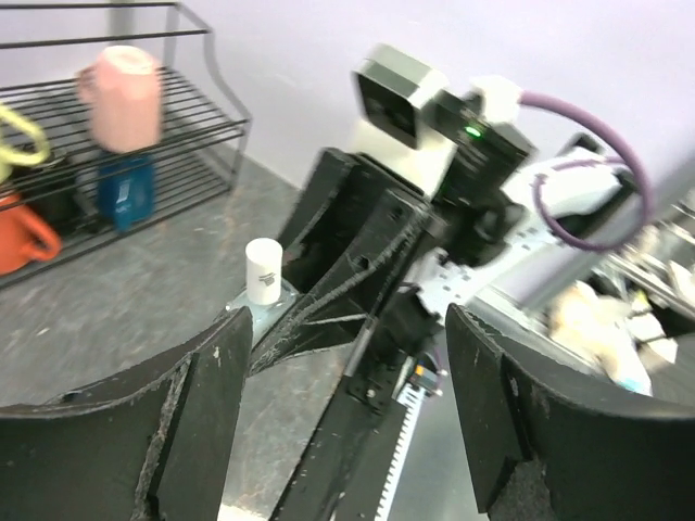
**Question:** Does the straight-line distance between the gripper's fingertips and the white cap seen at [264, 252] exceed 86mm?
**Answer:** no

**Question:** Seen in this image, does the gripper lie right or left of the small bottle?
**Answer:** right

**Question:** Would a 20mm advance of the gripper push its fingertips past the spot where they're even with the small bottle?
**Answer:** no

